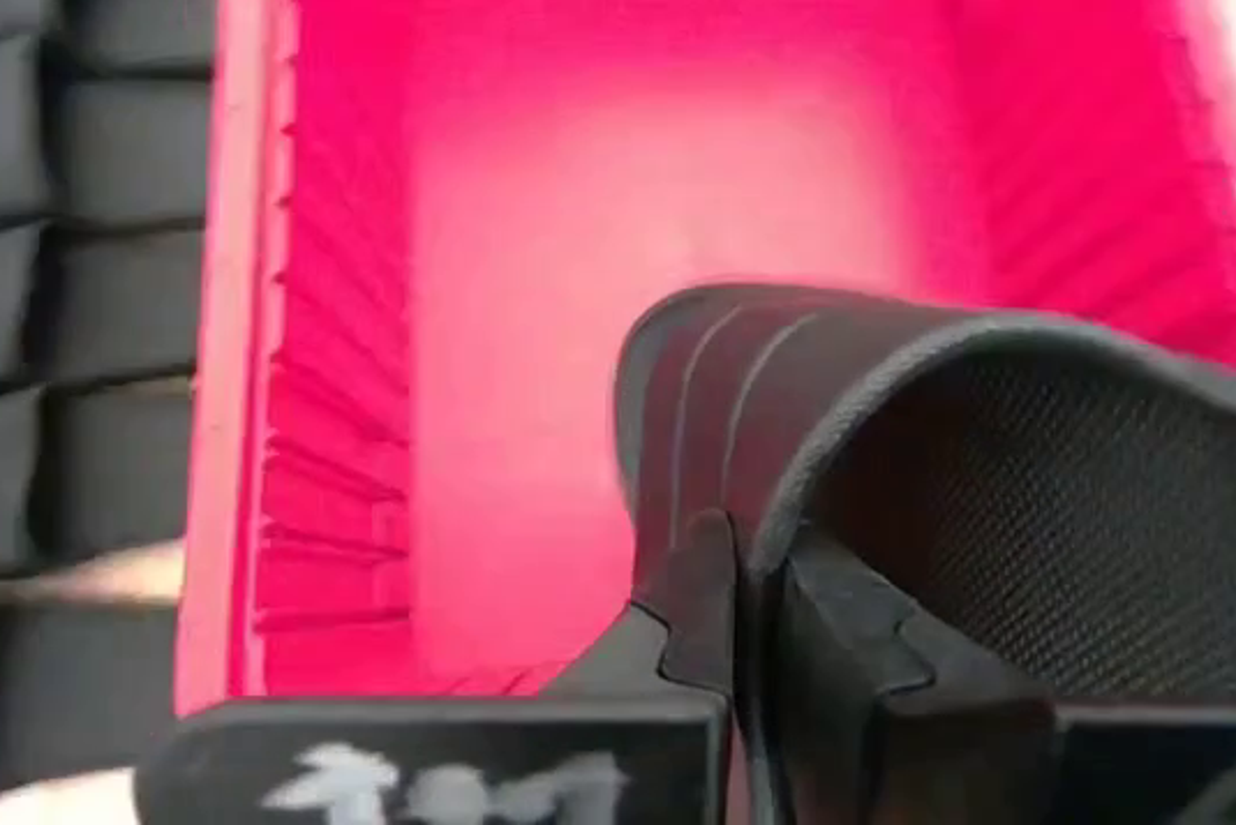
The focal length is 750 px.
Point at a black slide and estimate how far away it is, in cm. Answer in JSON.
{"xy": [54, 671], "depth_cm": 38.5}
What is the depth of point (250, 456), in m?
0.26
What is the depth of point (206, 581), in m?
0.24
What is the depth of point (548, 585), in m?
0.44
